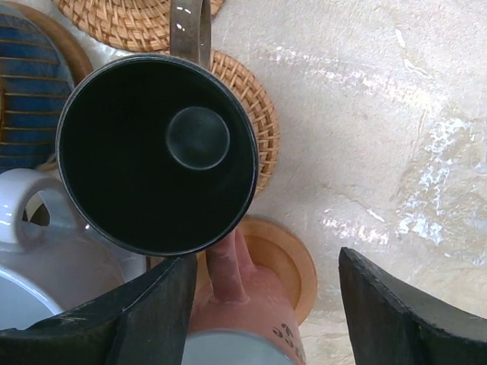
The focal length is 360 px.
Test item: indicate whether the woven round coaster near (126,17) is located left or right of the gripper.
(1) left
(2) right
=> 1
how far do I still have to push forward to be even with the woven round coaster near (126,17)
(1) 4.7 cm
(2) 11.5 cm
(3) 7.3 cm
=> 2
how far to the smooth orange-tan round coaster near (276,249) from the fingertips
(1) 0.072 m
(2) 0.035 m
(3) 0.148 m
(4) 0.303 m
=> 1
